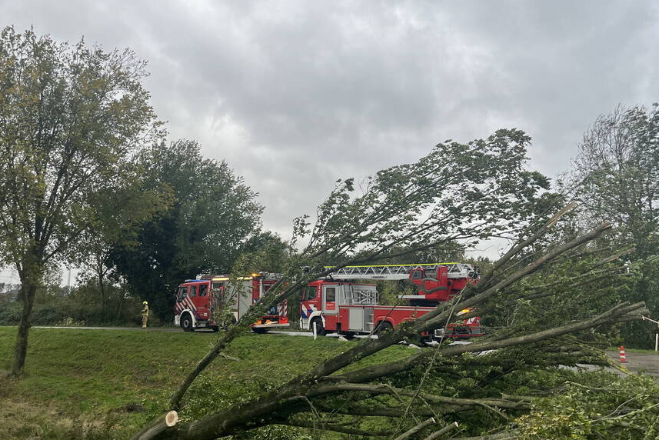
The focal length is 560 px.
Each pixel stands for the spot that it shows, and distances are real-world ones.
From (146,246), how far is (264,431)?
2357 centimetres

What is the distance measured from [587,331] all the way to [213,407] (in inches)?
174

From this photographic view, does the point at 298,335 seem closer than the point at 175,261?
Yes

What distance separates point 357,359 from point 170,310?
24992 millimetres

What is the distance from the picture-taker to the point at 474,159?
6701 mm

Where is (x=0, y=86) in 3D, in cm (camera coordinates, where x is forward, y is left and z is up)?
(1642, 967, 391)

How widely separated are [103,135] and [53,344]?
894 centimetres

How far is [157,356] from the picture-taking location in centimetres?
1759

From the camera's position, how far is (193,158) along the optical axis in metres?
30.7

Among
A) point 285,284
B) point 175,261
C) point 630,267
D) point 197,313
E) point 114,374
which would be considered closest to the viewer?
point 630,267

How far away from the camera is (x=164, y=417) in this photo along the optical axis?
22.4 ft

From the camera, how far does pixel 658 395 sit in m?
4.59

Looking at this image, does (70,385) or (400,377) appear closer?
(400,377)

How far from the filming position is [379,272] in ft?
59.1

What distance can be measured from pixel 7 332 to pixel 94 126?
12154mm

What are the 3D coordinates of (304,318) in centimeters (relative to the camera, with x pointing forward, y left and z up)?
(1855, 82, -327)

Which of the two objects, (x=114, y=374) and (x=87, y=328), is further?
(x=87, y=328)

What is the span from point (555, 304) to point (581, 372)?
0.78m

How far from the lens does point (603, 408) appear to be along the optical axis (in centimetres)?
498

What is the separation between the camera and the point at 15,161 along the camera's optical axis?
1594 centimetres

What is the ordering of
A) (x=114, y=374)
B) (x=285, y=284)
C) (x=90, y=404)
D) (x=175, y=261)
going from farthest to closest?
(x=175, y=261), (x=114, y=374), (x=90, y=404), (x=285, y=284)

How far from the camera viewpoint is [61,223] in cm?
1695

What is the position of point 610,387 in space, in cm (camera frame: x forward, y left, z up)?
(509, -257, -153)
